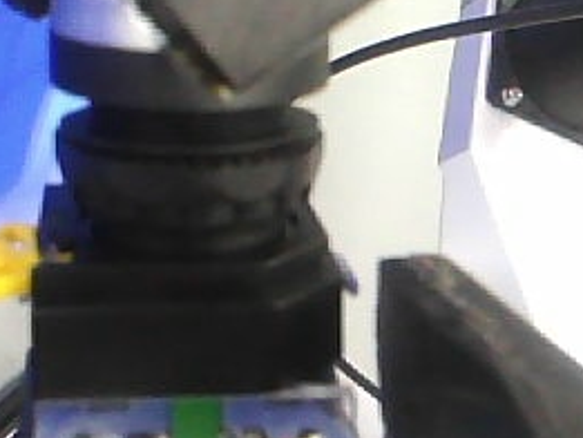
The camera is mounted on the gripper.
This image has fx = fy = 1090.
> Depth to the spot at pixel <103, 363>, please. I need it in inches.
Roughly 4.2 inches.
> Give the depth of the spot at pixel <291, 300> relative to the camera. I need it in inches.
Maybe 4.3 inches.
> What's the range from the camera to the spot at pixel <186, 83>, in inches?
That's 3.9 inches.
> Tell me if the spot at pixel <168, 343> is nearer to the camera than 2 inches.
nope
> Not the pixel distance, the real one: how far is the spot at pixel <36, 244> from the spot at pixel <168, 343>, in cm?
Just about 1.6 centimeters.
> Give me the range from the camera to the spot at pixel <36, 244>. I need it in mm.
It's about 108 millimeters away.
